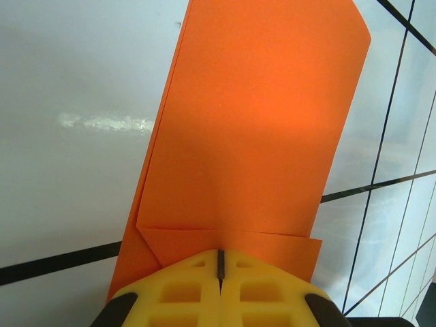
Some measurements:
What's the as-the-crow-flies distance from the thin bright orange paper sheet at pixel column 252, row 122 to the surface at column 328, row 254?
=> 0.108 meters
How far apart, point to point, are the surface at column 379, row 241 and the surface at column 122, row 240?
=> 0.221 meters
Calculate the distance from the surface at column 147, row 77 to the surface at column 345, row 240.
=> 0.159 meters
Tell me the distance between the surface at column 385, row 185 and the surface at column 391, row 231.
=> 0.064 meters
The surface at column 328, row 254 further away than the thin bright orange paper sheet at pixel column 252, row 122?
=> yes
